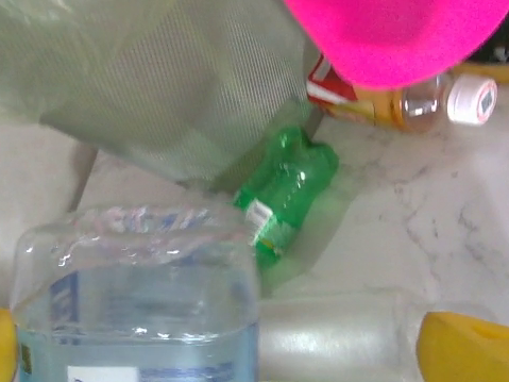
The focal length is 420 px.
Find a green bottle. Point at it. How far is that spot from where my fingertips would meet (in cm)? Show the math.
Where the fingertips would meet: at (218, 333), depth ≈ 9.3 cm
Green bottle: at (297, 170), depth ≈ 33.4 cm
Ahead = object depth − fingertip depth = 33.4 − 9.3 = 24.1 cm
Right of the fingertips ≈ 6.4 cm
Down from the fingertips ≈ -3.7 cm
Total distance = √(ahead² + right² + down²) = √(24.1² + 6.4² + (-3.7)²) = 25.2 cm
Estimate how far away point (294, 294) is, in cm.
34.0
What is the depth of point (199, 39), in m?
0.30
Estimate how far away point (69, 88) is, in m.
0.28
